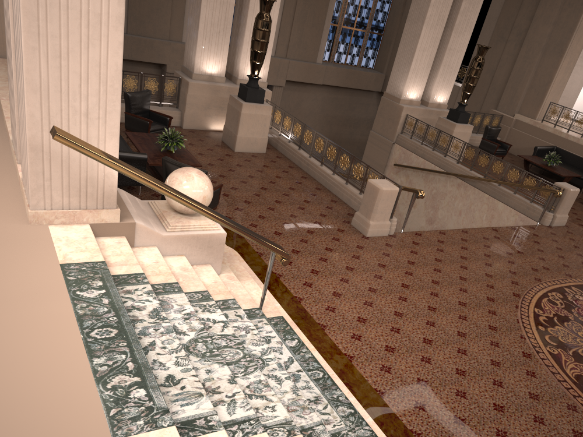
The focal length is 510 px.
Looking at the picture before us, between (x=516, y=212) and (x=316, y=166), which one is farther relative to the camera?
(x=516, y=212)

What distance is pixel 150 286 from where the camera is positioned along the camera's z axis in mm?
4149

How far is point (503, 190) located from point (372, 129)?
4726mm

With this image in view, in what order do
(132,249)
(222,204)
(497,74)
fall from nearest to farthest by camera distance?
(132,249) → (222,204) → (497,74)

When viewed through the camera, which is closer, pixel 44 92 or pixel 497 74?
pixel 44 92

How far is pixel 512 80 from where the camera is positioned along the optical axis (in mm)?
16650

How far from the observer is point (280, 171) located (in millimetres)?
10060

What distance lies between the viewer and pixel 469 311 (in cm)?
660

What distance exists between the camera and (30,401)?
2.67 meters

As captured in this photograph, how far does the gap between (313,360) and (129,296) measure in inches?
72.5

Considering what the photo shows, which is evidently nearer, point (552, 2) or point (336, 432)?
point (336, 432)

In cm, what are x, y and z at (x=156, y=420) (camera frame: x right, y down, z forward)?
(-74, 111, 272)

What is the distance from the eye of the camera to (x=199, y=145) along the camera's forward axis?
10.5 metres

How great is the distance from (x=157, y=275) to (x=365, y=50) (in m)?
19.1

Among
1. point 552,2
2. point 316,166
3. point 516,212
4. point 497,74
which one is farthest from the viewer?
point 497,74

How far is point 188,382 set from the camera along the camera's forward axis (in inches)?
127

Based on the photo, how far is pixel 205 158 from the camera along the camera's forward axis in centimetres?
982

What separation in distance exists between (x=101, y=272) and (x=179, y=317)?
0.68 metres

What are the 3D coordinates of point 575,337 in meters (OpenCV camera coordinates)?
(3.72, 1.55, 6.58)

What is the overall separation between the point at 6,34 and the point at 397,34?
60.5 ft

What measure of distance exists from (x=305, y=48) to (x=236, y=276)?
608 inches

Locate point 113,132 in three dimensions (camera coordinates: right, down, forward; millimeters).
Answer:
(-1477, -707, 4393)

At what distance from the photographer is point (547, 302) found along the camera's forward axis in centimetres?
736
